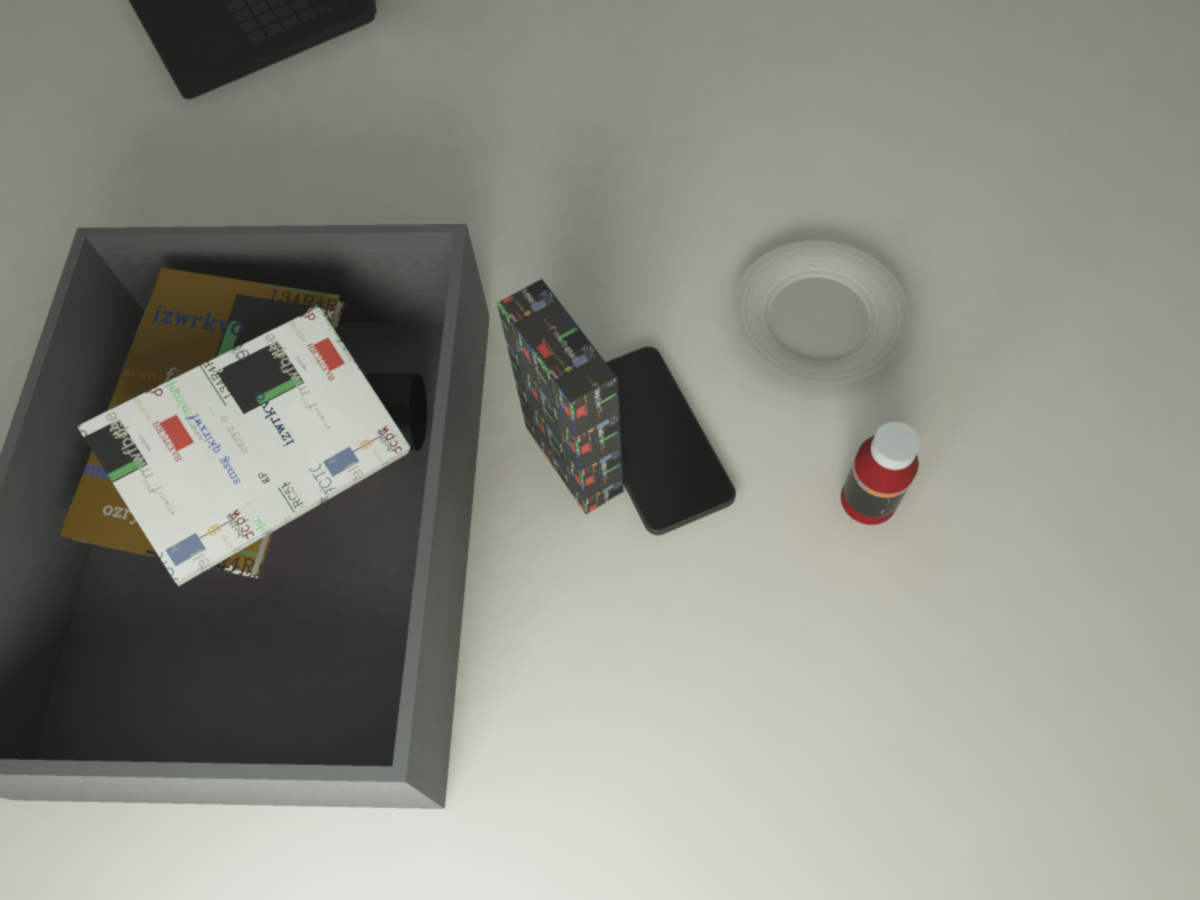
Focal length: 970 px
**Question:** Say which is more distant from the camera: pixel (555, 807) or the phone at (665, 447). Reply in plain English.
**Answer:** The more distant is the phone at (665, 447).

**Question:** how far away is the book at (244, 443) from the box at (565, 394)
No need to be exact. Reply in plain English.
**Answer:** Close to 23 cm.

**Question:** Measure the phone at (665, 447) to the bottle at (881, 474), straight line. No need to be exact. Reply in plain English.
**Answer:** Looks like 17 cm.

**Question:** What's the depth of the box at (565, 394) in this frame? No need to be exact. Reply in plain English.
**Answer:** The box at (565, 394) sits about 60 cm away.

